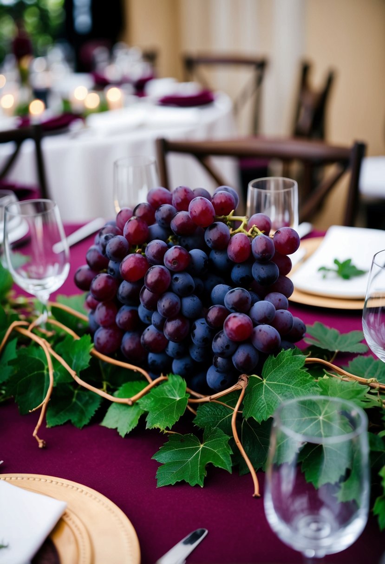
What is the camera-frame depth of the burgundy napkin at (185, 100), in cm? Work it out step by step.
Edges: (159, 104), (213, 95)
Physical span parallel to the image plane ≈ 26.7 cm
Span in pixels = √((213 − 159)² + (104 − 95)²) = 55 px
Focal length ≈ 570 px
Depth = focal length × physical span ÷ span in pixels = 570 × 26.7 ÷ 55 = 276.7 cm
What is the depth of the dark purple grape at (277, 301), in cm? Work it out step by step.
Edges: (269, 293), (287, 309)
Physical span parallel to the image plane ≈ 2.8 cm
Span in pixels = √((287 − 269)² + (309 − 293)²) = 24 px
Depth = focal length × physical span ÷ span in pixels = 570 × 2.8 ÷ 24 = 66.5 cm
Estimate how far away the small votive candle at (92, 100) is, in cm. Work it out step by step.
Edges: (92, 91), (92, 110)
Physical span parallel to the image plane ≈ 8.9 cm
Span in pixels = 110 − 91 = 19 px
Depth = focal length × physical span ÷ span in pixels = 570 × 8.9 ÷ 19 = 267.0 cm
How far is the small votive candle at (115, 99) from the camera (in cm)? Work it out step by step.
Edges: (114, 86), (114, 109)
Physical span parallel to the image plane ≈ 10.7 cm
Span in pixels = 109 − 86 = 23 px
Depth = focal length × physical span ÷ span in pixels = 570 × 10.7 ÷ 23 = 265.2 cm
